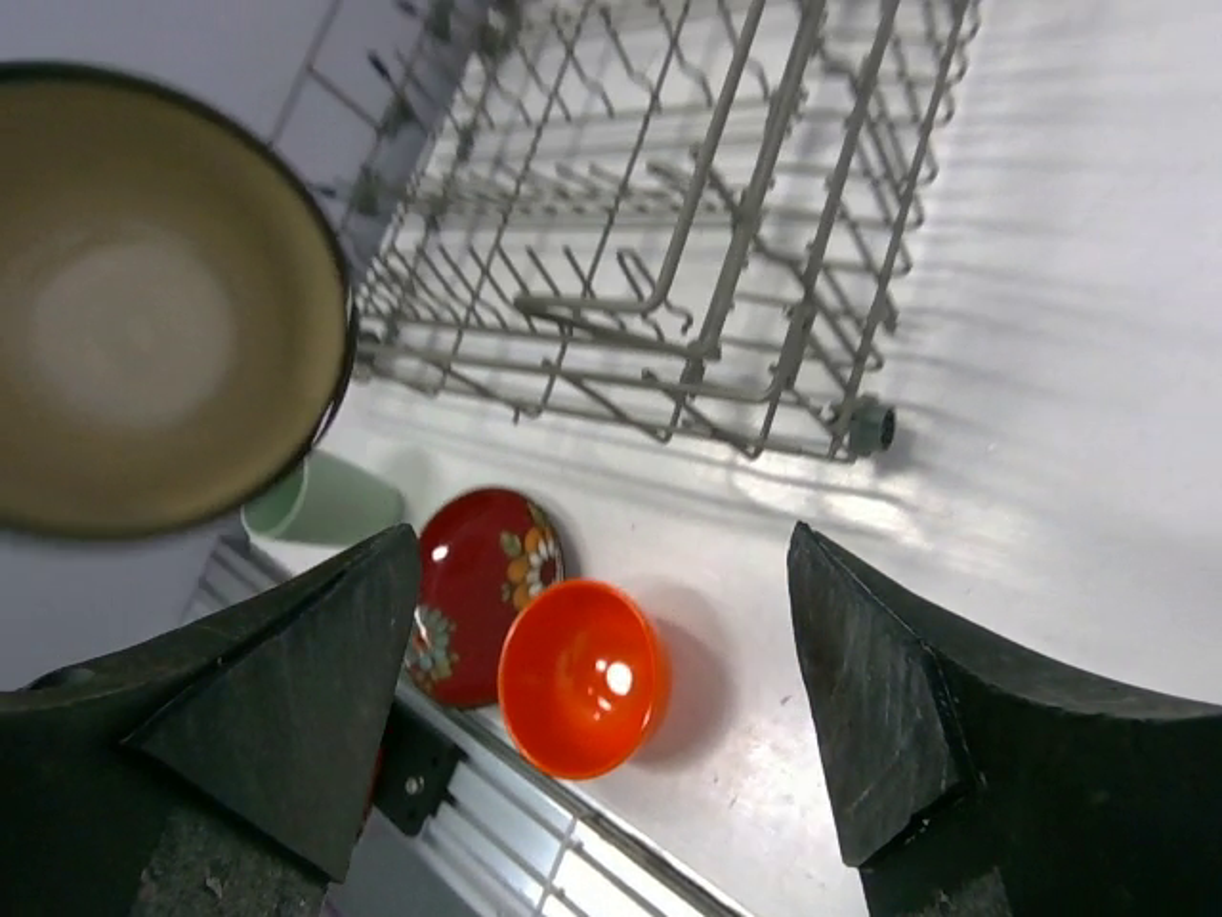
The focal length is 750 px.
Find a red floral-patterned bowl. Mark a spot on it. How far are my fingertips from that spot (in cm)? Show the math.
Where the fingertips would meet: pixel (598, 547), depth ≈ 14.9 cm
Red floral-patterned bowl: pixel (489, 549), depth ≈ 55.8 cm
Ahead = object depth − fingertip depth = 55.8 − 14.9 = 40.9 cm
Right of the fingertips ≈ -9.6 cm
Down from the fingertips ≈ 5.2 cm
Straight-line distance = √(ahead² + right² + down²) = √(40.9² + (-9.6)² + 5.2²) = 42.3 cm
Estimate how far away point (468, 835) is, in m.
0.505
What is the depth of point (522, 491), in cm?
56.8
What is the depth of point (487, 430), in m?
0.607
